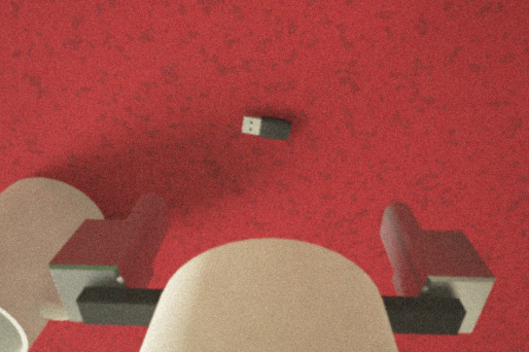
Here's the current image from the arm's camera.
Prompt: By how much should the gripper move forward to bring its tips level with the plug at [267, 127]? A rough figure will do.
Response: around 9 centimetres

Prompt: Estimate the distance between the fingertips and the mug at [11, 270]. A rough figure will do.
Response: around 17 centimetres

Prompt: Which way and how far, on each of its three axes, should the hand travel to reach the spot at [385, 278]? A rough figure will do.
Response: right: 10 centimetres, down: 15 centimetres, forward: 10 centimetres

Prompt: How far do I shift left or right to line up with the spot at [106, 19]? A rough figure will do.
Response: left: 11 centimetres

